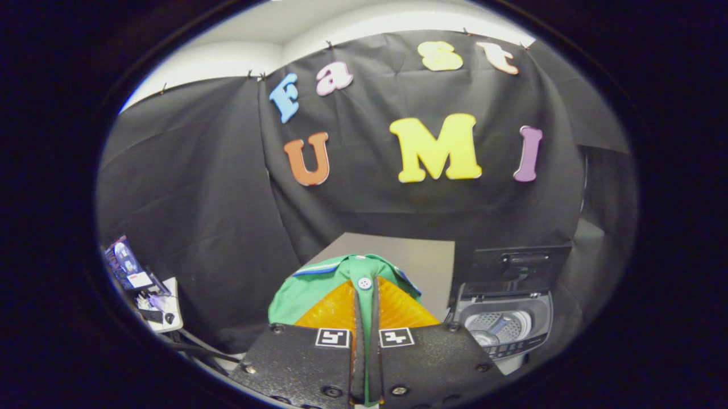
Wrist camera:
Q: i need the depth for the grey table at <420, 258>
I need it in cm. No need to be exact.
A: Close to 46 centimetres.
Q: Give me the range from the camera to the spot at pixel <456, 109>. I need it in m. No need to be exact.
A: About 0.59 metres.
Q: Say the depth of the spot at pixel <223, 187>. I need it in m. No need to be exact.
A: Its depth is about 0.76 metres.
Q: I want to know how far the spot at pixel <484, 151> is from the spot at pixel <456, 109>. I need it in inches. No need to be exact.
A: It comes to 9 inches.
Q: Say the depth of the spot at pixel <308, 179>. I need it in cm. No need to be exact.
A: About 99 centimetres from the camera.
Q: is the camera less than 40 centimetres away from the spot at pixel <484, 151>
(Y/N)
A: N
